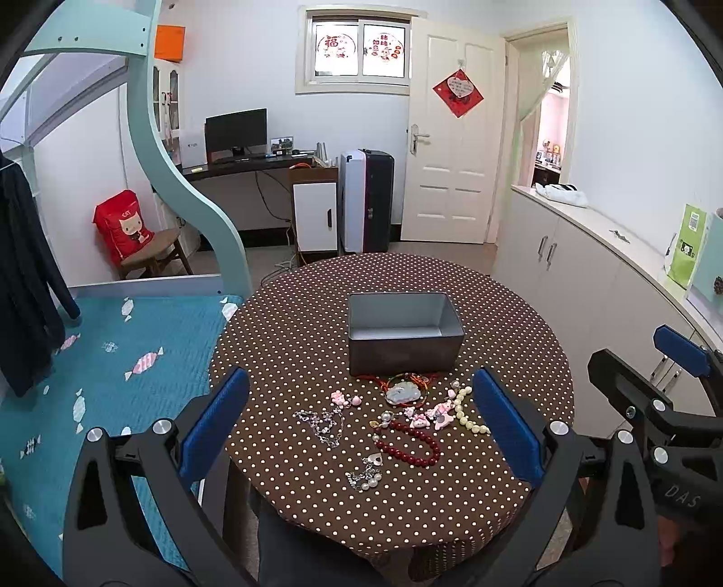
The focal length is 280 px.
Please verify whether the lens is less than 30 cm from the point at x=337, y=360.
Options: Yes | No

No

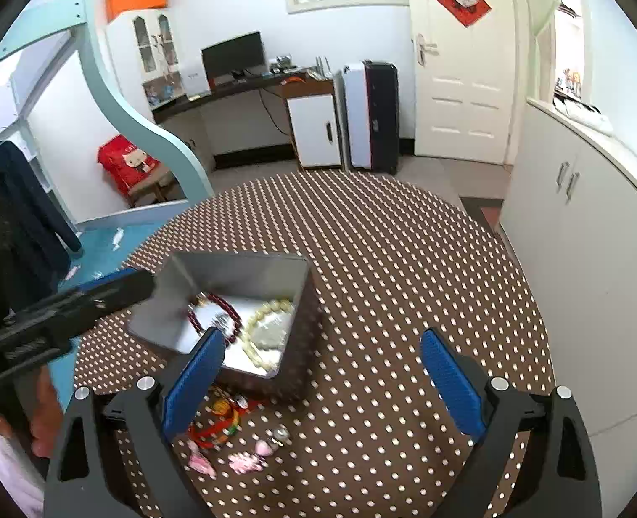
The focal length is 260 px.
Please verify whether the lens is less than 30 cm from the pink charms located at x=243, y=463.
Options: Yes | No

Yes

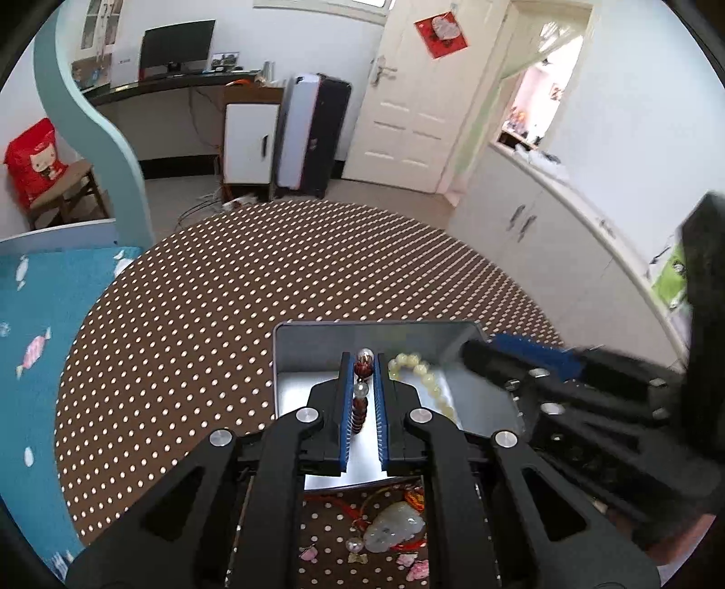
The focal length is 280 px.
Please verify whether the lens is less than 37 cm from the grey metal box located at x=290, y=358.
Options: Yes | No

Yes

